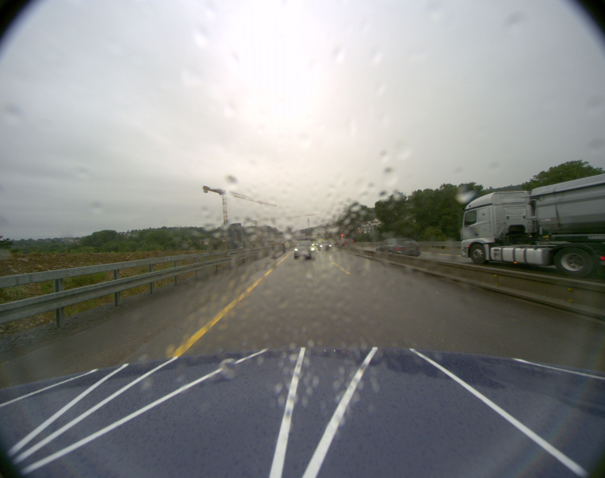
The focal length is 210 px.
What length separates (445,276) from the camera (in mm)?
7465

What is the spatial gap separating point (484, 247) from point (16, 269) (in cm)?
2154

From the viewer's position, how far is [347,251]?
913 inches

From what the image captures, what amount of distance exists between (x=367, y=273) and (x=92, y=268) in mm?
14184

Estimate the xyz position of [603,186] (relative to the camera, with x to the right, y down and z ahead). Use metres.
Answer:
(8.89, -1.63, 6.30)

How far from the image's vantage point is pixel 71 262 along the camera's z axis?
38.2 feet

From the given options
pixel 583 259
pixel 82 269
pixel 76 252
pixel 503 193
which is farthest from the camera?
pixel 76 252

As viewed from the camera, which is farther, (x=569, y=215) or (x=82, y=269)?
(x=82, y=269)

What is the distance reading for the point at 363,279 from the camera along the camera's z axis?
8451 mm

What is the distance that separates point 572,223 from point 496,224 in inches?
110

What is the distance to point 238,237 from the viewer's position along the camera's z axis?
1657 cm

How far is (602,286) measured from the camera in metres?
6.39

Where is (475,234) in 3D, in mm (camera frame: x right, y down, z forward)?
(9149, -356, 11320)

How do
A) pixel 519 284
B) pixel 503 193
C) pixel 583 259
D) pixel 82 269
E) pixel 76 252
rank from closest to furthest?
1. pixel 519 284
2. pixel 583 259
3. pixel 503 193
4. pixel 82 269
5. pixel 76 252

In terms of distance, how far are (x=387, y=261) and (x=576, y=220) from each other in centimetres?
717

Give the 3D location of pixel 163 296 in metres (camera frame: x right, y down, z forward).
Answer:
(-4.74, 1.85, 7.19)

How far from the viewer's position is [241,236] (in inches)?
654

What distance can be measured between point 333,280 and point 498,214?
8.45m

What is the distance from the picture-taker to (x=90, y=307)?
4.58m

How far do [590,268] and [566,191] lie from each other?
2.59m

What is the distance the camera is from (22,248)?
194ft

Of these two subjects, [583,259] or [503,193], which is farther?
[503,193]
